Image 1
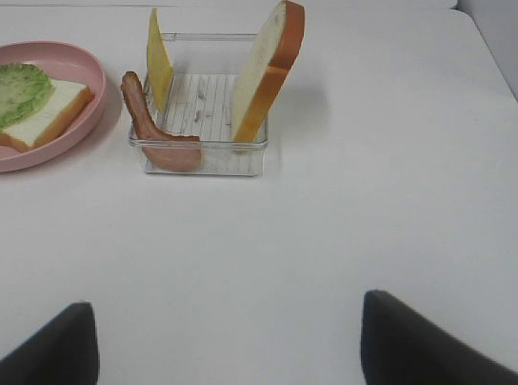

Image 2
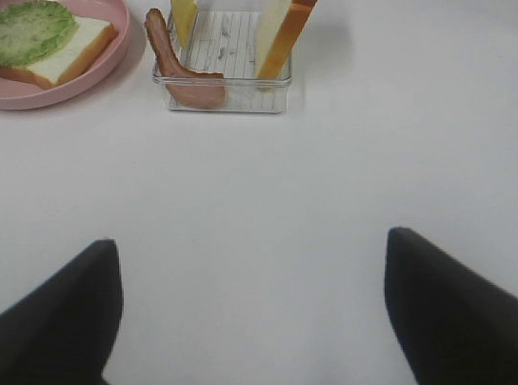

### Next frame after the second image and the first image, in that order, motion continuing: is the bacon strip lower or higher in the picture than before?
lower

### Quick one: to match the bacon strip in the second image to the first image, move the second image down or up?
down

